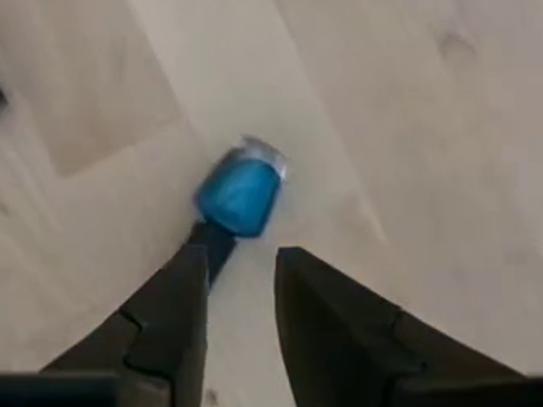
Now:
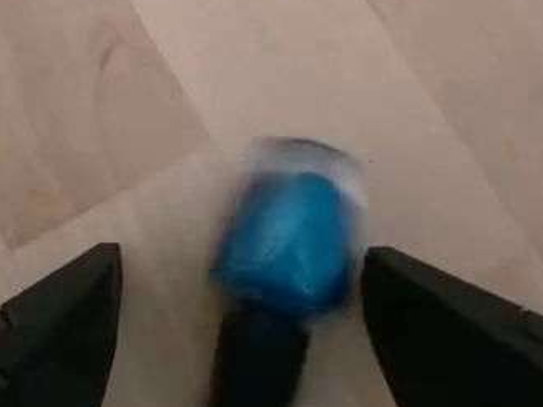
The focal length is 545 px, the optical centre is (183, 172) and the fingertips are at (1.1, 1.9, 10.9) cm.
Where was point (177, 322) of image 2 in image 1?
[158, 220]
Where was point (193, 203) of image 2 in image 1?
[172, 155]
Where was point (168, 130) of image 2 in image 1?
[158, 108]
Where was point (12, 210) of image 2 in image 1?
[61, 153]
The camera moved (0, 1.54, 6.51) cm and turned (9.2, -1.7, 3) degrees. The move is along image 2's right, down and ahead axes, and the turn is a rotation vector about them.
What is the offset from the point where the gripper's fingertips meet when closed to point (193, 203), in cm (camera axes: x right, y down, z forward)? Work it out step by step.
In image 1: (172, 155)
Lens distortion: small
Corrected for the turn = (172, 155) rotated by (-9.2, 1.7, -3) degrees = (190, 243)
Parallax in y = 243 - 203 = 40 px
Pixels from centre = 243 - 172 = 71 px
Depth = (focal length * move down - pixels from centre * move ahead) / parallax = (545 * 1.54 - 71 * 6.51) / 40 = (839.3 - 462.21) / 40 = 377.09 / 40 = 9.4 cm
Right of the camera = (x - centre x) * depth / focal length = (193 - 183) * 9.4 / 545 = 0.2 cm
Down from the camera = (y - centre y) * depth / focal length = (203 - 172) * 9.4 / 545 = 0.5 cm
From the fingertips = (right, down, depth) - fingertips = (0.2, 0.5, 9.4) - (1.1, 1.9, 10.9) = (-0.9, -1.4, -1.5) cm
Would the fingertips close on that exact spot? maybe
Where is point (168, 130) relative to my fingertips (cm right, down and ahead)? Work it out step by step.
In image 1: (158, 108)
Lens distortion: small
Corrected for the turn = (158, 108) rotated by (-9.2, 1.7, -3) degrees = (173, 197)
Parallax in y = 197 - 130 = 67 px
Pixels from centre = 197 - 172 = 25 px
Depth = (focal length * move down - pixels from centre * move ahead) / parallax = (545 * 1.54 - 25 * 6.51) / 67 = (839.3 - 162.75) / 67 = 676.55 / 67 = 10.1 cm
Right of the camera = (x - centre x) * depth / focal length = (168 - 183) * 10.1 / 545 = -0.3 cm
Down from the camera = (y - centre y) * depth / focal length = (130 - 172) * 10.1 / 545 = -0.8 cm
From the fingertips = (right, down, depth) - fingertips = (-0.3, -0.8, 10.1) - (1.1, 1.9, 10.9) = (-1.4, -2.7, -0.8) cm
Would the fingertips close on that exact spot? no
